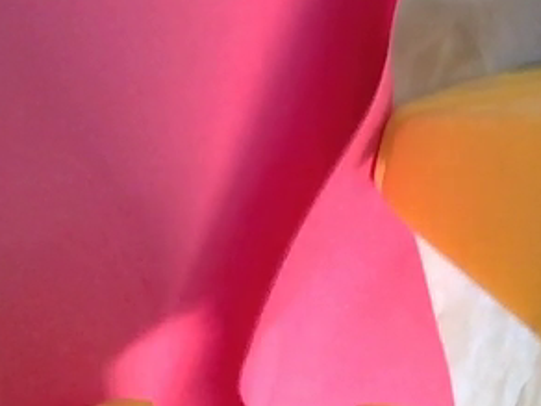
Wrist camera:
Question: Estimate the camera's range to the spot at pixel (156,178). [cm] A rough figure will do. Digits only.
Answer: 9

Question: how far away is the spot at pixel (21,338) from the camera in this shot
[cm] A rough figure will do. Digits only.
Answer: 9

Question: Identify the one closer to the camera: the spot at pixel (428,291) or the spot at pixel (199,360).
Answer: spot at pixel (199,360)

